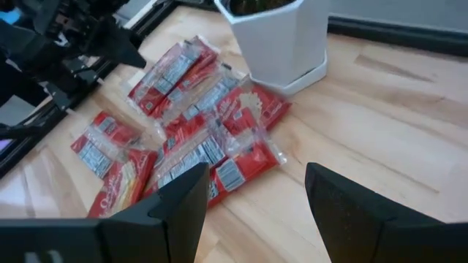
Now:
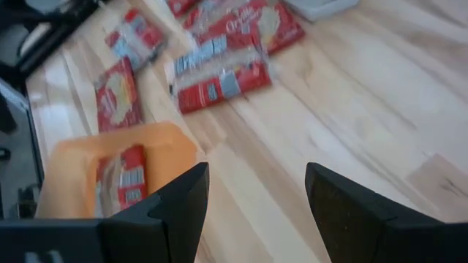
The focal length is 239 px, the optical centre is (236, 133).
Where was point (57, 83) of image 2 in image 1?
[11, 203]
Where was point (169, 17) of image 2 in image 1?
[139, 114]
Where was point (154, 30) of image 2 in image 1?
[125, 128]
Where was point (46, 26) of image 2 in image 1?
[7, 143]
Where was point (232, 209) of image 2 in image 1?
out of view
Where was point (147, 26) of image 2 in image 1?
[117, 126]
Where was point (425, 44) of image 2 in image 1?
[406, 102]
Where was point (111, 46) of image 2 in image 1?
[78, 151]
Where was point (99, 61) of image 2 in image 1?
[63, 170]
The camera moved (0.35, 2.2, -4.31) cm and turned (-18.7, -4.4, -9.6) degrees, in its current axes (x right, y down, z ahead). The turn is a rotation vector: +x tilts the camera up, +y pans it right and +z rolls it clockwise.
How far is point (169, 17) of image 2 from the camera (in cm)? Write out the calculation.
Same point in image 1: (139, 114)
Lens distortion: small
With the camera's turn undone = (139, 114) rotated by (18.7, 4.4, 9.6) degrees = (163, 16)
Disparity in x = 163 - 169 = -6 px, too small to triangulate
Estimated depth ≈ 50.0 cm
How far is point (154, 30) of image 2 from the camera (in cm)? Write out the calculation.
Same point in image 1: (125, 128)
Lens distortion: small
With the camera's turn undone = (125, 128) rotated by (18.7, 4.4, 9.6) degrees = (148, 30)
Disparity in x = 148 - 154 = -6 px, too small to triangulate
Estimated depth ≈ 48.9 cm
